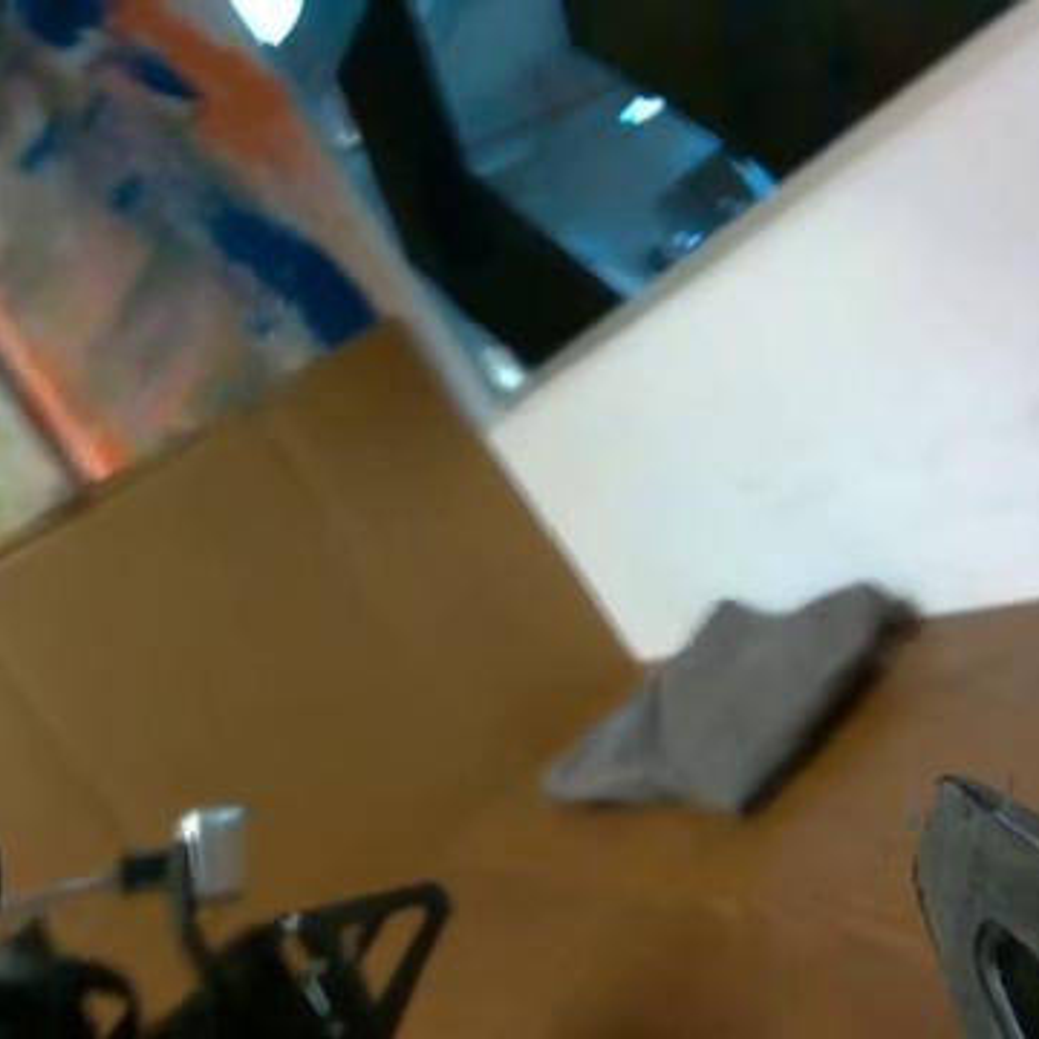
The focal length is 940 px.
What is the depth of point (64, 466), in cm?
100.3
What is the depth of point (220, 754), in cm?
100.3
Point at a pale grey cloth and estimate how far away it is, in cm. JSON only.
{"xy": [725, 717], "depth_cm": 80.2}
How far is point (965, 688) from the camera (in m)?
0.667
